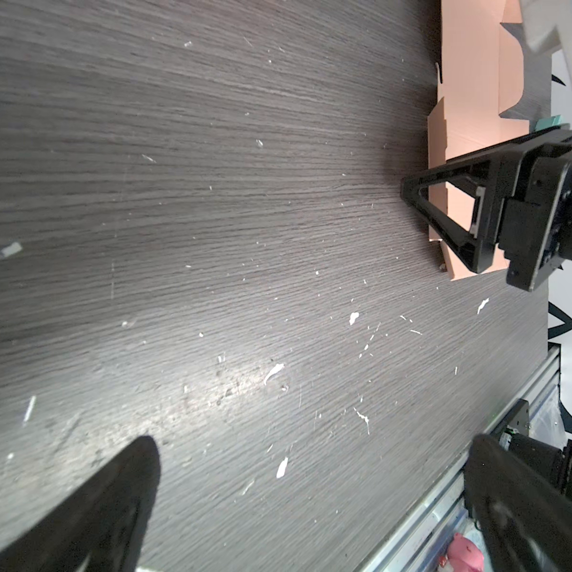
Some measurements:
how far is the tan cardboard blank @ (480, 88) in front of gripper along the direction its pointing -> Approx. 0.345 m
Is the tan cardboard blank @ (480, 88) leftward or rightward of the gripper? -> Right
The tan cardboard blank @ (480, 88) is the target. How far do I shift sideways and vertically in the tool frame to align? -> Right: 0.197 m; up: 0.100 m
